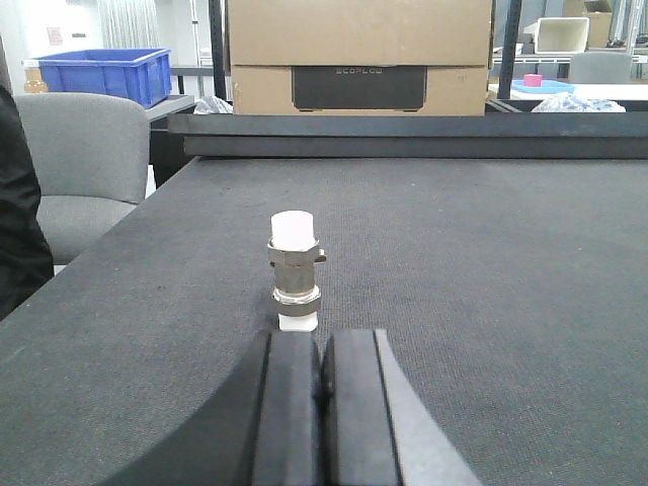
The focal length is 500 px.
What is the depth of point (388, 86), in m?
0.884
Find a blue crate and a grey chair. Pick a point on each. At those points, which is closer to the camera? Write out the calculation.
Blue crate: at (100, 73), depth ≈ 143.5 cm
Grey chair: at (75, 162), depth ≈ 115.2 cm
Comparison: 115.2 < 143.5
Closer to the camera: grey chair
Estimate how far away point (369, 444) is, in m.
0.072
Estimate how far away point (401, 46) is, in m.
0.862
